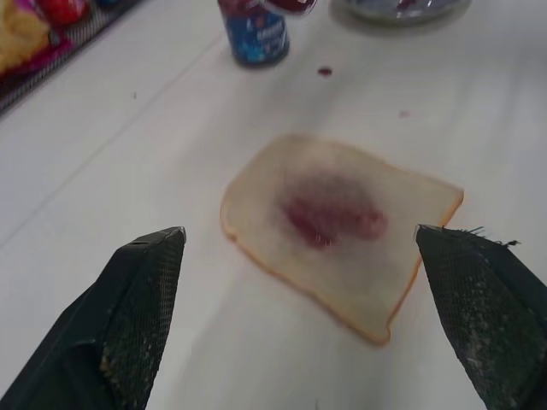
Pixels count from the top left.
- I'd like the distance from the camera to the spot at pixel (475, 256). Report lengths in m.
- 0.074 meters.
- Depth to the jam jar at (254, 29), please. Report lengths in m.
- 0.294 meters.
- Which one is less deep in the scene, the spot at pixel (544, 266) or the spot at pixel (108, 166)?
- The spot at pixel (544, 266).
- Estimate the camera's range to the spot at pixel (292, 349). Report lengths in m.
- 0.179 meters.
- Depth of the spot at pixel (112, 20) minus depth of the spot at pixel (455, 129) (m)?
- 0.196 meters.
